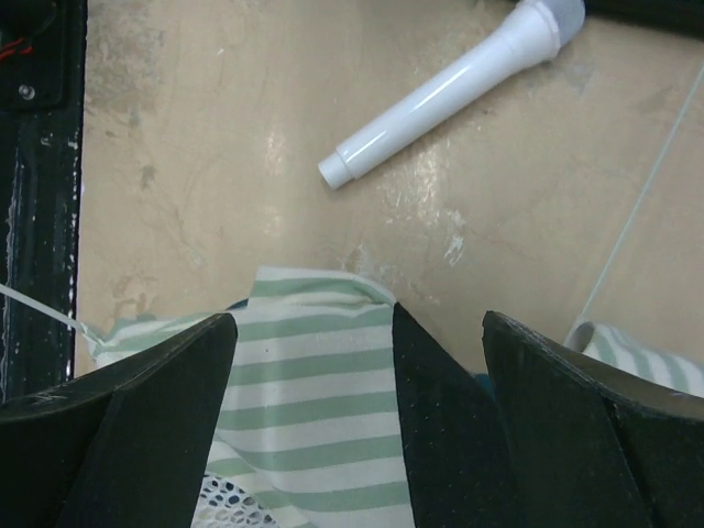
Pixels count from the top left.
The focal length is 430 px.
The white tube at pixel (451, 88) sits 33.3 cm from the camera.
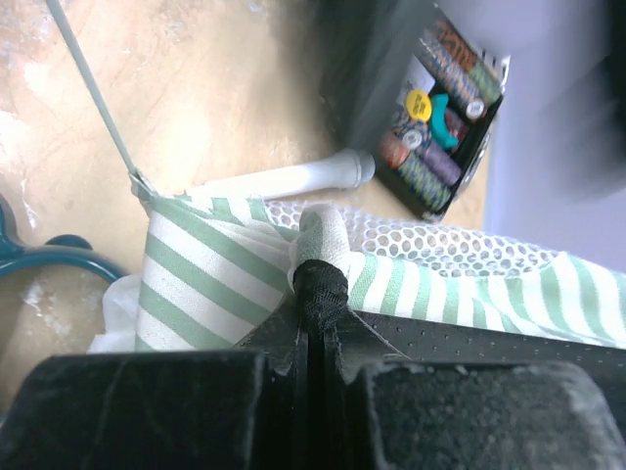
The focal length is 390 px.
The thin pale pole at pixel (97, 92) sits 37.9 cm from the camera.
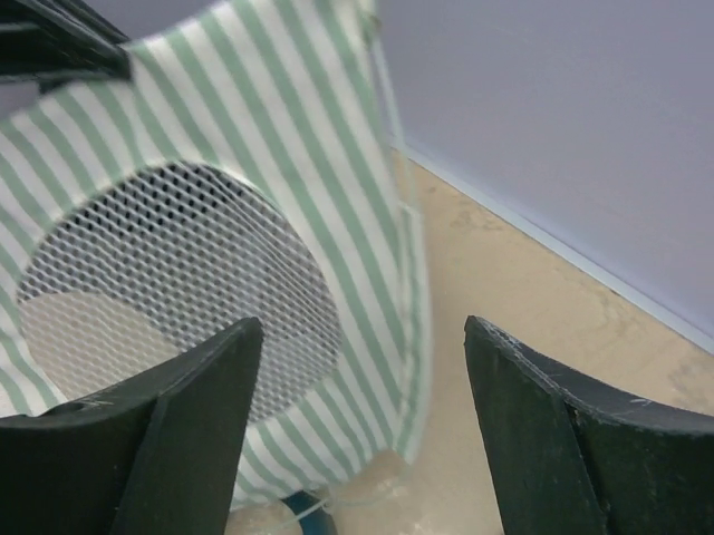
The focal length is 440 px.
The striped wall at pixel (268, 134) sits 22.0 cm from the camera.
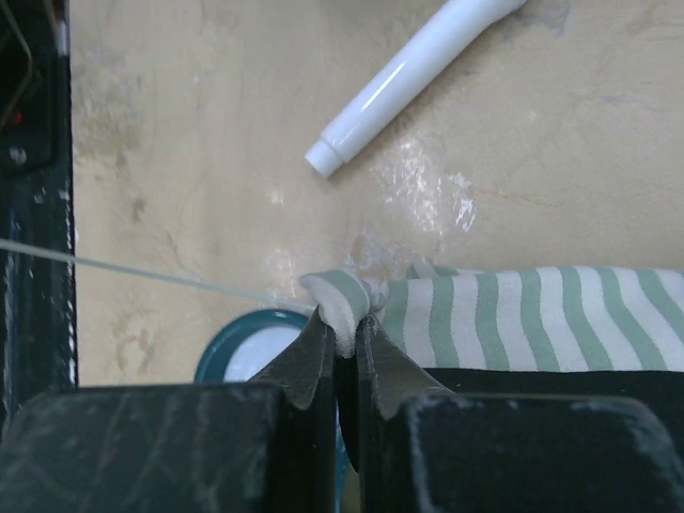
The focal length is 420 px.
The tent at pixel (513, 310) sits 27.1 cm from the camera.
